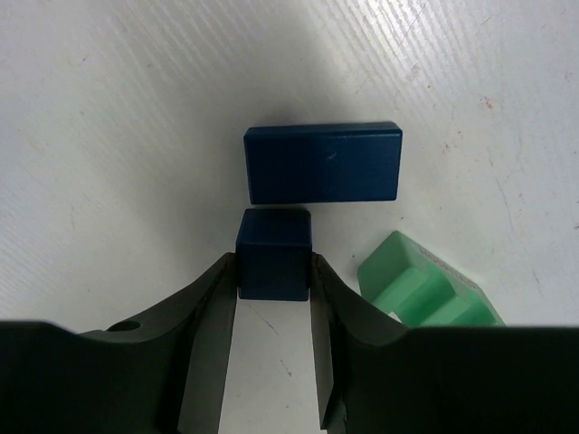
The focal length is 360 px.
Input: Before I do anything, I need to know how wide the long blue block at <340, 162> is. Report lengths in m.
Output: 0.030 meters
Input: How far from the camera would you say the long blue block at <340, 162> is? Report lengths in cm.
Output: 13.6 centimeters
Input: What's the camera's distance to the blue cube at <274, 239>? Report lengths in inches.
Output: 5.5 inches
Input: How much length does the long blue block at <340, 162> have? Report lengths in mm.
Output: 59 millimeters
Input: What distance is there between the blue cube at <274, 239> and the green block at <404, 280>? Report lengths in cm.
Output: 5.7 centimeters
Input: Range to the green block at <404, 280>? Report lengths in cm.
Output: 14.6 centimeters
